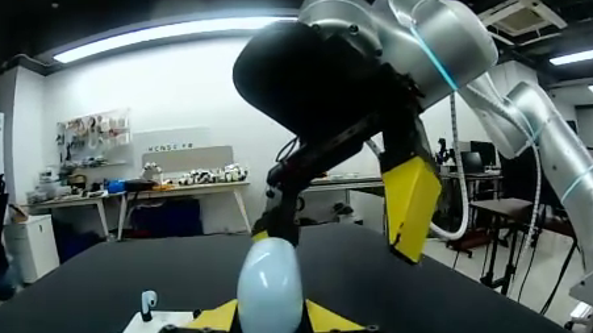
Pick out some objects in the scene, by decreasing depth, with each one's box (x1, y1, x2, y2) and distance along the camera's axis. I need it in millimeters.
white board: [133, 126, 212, 155]; 2933 mm
black computer monitor: [471, 141, 497, 167]; 2900 mm
white workbench: [28, 182, 251, 241]; 2582 mm
black computer monitor: [462, 151, 484, 174]; 2256 mm
white workbench: [302, 175, 384, 205]; 2256 mm
light blue knob: [141, 291, 158, 322]; 254 mm

